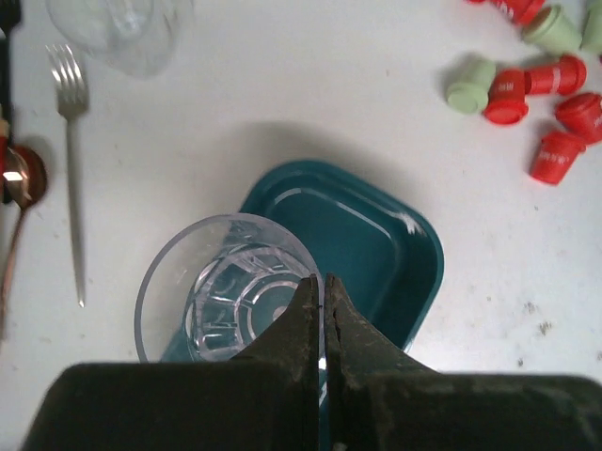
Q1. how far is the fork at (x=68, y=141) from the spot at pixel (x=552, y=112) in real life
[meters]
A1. About 0.457 m.

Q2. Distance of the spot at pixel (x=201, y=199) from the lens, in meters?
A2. About 0.338 m.

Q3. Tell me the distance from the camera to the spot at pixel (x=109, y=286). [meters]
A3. About 0.335 m.

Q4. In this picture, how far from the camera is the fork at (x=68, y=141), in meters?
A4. About 0.328 m.

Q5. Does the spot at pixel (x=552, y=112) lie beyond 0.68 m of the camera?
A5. No.

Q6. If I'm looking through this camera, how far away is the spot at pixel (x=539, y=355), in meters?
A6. About 0.359 m.

